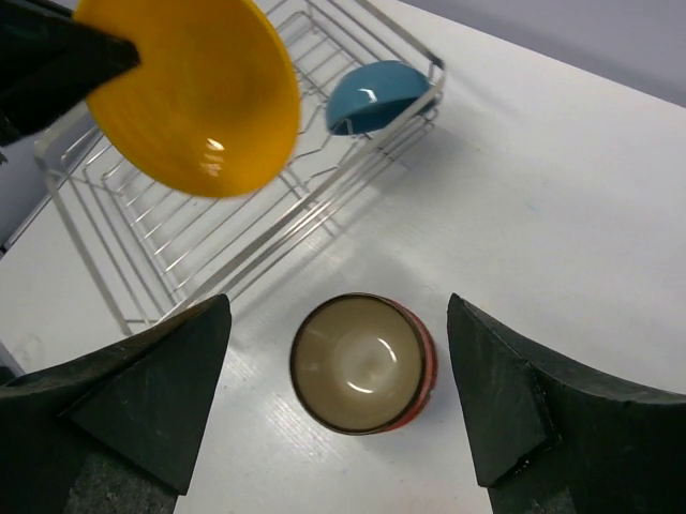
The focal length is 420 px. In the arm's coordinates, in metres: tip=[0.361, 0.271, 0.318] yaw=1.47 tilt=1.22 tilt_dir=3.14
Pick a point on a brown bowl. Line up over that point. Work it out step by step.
Brown bowl: pixel (362, 352)
Spot straight below the gripper: (412, 362)
Gap right in the image: about -0.049 m
Gap up in the image: about 0.011 m
Image right, in the arm's axes = (cos(yaw), sin(yaw)) = (cos(1.47), sin(1.47)) = (0.101, 0.995)
Image up, in the arm's axes = (-sin(yaw), cos(yaw)) = (-0.995, 0.101)
Move = gap right * image right + gap up * image up = -0.049 * (0.101, 0.995) + 0.011 * (-0.995, 0.101) = (-0.016, -0.048) m
New position = tip + move = (0.361, 0.271) + (-0.016, -0.048) = (0.345, 0.223) m
Length of the move = sqrt((-0.016)^2 + (-0.048)^2) = 0.051 m
Lined up before moving (within 0.02 m)? 0.051 >= 0.02, so no
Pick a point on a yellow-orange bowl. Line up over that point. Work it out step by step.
Yellow-orange bowl: pixel (204, 117)
Spot straight below the gripper: (412, 362)
Gap right in the image: about -0.103 m
Gap up in the image: about 0.134 m
Image right, in the arm's axes = (cos(yaw), sin(yaw)) = (cos(1.47), sin(1.47)) = (0.101, 0.995)
Image up, in the arm's axes = (-sin(yaw), cos(yaw)) = (-0.995, 0.101)
Move = gap right * image right + gap up * image up = -0.103 * (0.101, 0.995) + 0.134 * (-0.995, 0.101) = (-0.144, -0.089) m
New position = tip + move = (0.361, 0.271) + (-0.144, -0.089) = (0.217, 0.182) m
Length of the move = sqrt((-0.144)^2 + (-0.089)^2) = 0.169 m
Lined up before moving (within 0.02 m)? 0.169 >= 0.02, so no
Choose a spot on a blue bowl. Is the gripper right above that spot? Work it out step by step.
Blue bowl: pixel (372, 95)
Spot straight below the gripper: (412, 362)
Gap right in the image: about -0.022 m
Gap up in the image: about 0.233 m
Image right, in the arm's axes = (cos(yaw), sin(yaw)) = (cos(1.47), sin(1.47)) = (0.101, 0.995)
Image up, in the arm's axes = (-sin(yaw), cos(yaw)) = (-0.995, 0.101)
Move = gap right * image right + gap up * image up = -0.022 * (0.101, 0.995) + 0.233 * (-0.995, 0.101) = (-0.234, 0.002) m
New position = tip + move = (0.361, 0.271) + (-0.234, 0.002) = (0.127, 0.273) m
Length of the move = sqrt((-0.234)^2 + 0.002^2) = 0.234 m
Lined up (within 0.02 m)? 0.234 >= 0.02, so no
